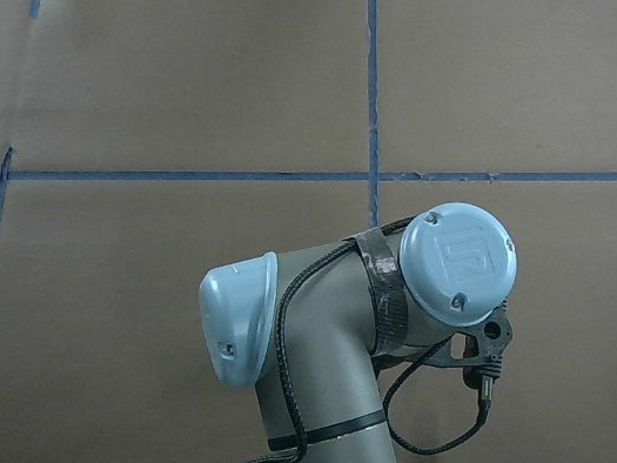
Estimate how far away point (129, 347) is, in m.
0.828
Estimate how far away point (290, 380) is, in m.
0.488
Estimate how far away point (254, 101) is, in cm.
93.0
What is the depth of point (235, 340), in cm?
47.8
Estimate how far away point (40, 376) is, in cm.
81.7
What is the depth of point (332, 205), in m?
0.890
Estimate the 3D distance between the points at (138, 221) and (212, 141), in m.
0.120
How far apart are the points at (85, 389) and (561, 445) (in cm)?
47.2
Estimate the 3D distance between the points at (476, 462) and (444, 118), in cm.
38.4
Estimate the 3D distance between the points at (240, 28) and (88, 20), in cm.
17.8
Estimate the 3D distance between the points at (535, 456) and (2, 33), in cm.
76.9
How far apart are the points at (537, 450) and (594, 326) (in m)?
0.141
